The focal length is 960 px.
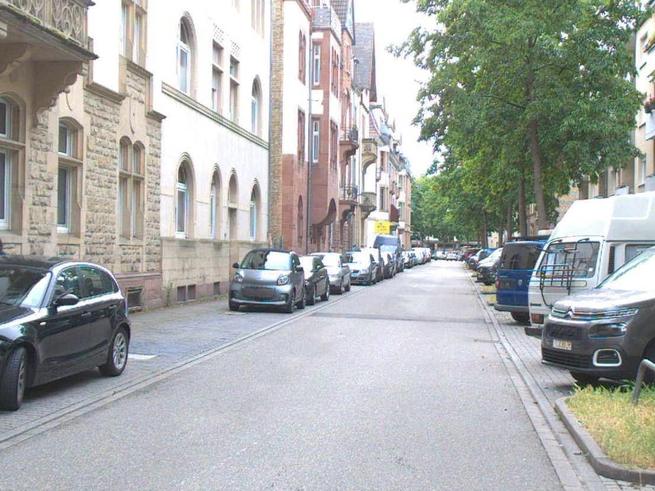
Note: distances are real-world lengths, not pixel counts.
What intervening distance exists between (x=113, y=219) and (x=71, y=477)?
13984mm

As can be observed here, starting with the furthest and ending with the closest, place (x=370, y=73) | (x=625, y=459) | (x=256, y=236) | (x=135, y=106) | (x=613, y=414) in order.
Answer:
(x=370, y=73) > (x=256, y=236) > (x=135, y=106) > (x=613, y=414) > (x=625, y=459)

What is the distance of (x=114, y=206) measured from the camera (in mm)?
20689

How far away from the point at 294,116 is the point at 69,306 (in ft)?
109

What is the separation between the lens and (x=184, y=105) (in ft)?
84.8

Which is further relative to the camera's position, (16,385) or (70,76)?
(70,76)

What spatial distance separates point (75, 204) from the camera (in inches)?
747

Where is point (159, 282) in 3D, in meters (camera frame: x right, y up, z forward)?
(-4.09, -0.86, 23.60)

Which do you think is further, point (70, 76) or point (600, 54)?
point (600, 54)

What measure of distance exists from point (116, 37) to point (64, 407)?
12.2m

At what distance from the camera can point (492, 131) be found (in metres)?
31.8

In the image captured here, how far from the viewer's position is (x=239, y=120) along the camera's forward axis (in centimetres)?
3238

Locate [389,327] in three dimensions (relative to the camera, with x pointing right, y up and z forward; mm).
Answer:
(1382, -1725, 21194)

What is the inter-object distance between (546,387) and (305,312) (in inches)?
545

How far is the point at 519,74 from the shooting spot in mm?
33246

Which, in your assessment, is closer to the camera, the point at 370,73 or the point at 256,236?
the point at 256,236

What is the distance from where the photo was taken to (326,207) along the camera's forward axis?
47.1 m

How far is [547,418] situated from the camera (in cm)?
957

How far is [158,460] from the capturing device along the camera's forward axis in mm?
7485

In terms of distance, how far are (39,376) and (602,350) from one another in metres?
6.25

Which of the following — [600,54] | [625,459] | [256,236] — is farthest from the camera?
[256,236]

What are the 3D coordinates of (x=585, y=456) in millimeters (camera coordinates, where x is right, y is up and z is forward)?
(2087, -1631, 7673)

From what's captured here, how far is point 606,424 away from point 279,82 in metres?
36.3
